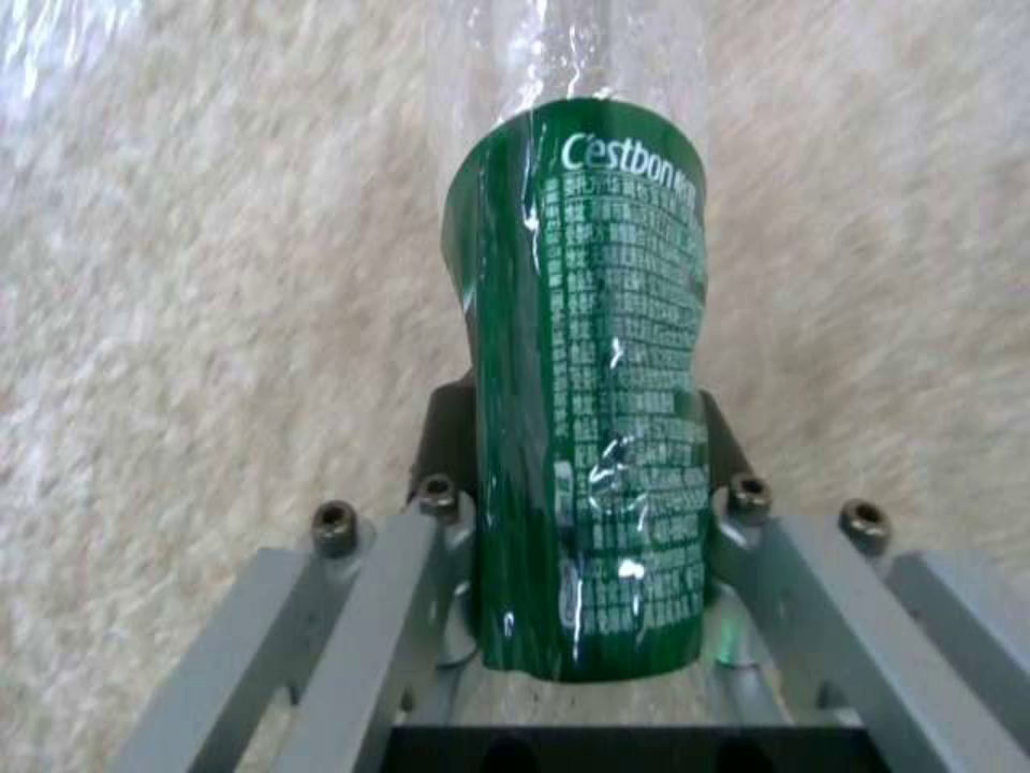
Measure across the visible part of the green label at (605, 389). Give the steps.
Real size ≈ 4.1 cm
Edges: (475, 392), (694, 387)
Apparent size = sqrt((694 - 475)^2 + (392 - 387)^2) = 219 px
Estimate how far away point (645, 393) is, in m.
0.089
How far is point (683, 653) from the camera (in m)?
0.087
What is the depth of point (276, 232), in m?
0.160
